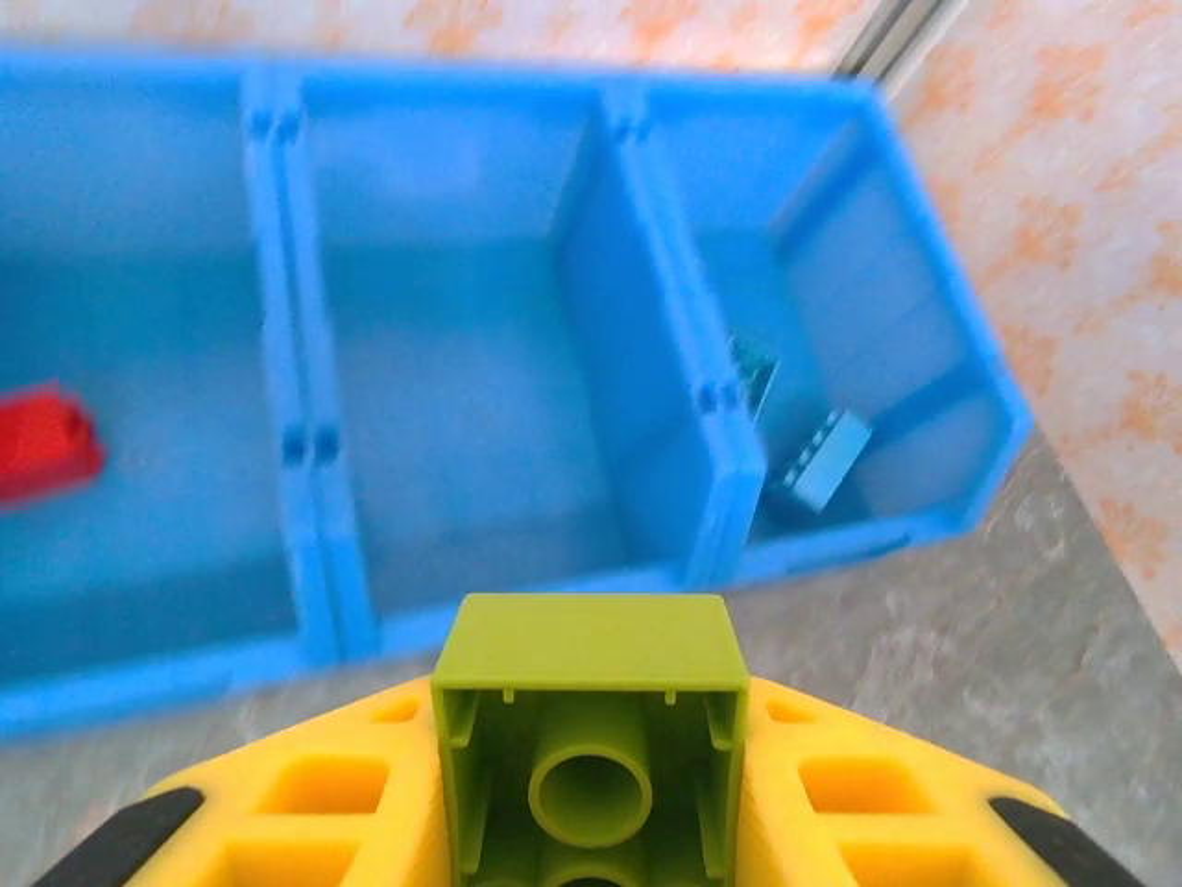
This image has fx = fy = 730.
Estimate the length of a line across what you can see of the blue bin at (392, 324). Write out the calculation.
Real size ≈ 43.0 cm
Opposite edges: (82, 395), (1018, 395)
Apparent size = 1018 − 82 = 936 px
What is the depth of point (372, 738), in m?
0.07
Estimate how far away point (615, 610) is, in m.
0.09
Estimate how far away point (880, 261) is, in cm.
39.0
